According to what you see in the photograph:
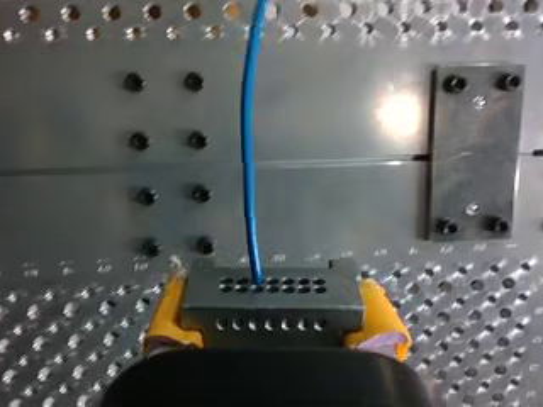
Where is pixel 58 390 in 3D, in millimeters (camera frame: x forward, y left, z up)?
(300, 126, -111)

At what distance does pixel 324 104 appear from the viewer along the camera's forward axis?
11.00 inches

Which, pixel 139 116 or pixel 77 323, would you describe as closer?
pixel 139 116

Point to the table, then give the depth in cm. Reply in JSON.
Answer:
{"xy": [9, 356], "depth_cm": 29.3}

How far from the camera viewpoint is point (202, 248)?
290 millimetres

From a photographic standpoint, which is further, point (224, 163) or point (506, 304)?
point (506, 304)

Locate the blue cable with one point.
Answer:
[250, 143]

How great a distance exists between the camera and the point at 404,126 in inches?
11.27

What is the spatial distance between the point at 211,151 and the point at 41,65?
3.74 inches

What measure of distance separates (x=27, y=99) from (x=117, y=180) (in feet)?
0.20

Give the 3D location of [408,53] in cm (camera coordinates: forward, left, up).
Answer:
(27.8, -7.3, 8.0)

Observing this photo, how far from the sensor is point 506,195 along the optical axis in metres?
0.30

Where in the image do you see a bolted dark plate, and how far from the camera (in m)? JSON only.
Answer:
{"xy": [472, 153], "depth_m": 0.290}

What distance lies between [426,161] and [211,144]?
0.12m

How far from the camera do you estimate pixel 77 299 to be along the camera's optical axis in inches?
11.39

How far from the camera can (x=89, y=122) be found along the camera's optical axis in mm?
269

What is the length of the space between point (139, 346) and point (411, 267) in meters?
0.17

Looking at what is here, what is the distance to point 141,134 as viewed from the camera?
0.895 feet

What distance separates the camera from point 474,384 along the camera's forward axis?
32.8 cm

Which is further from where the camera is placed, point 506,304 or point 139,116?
point 506,304

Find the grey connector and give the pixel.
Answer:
[270, 294]
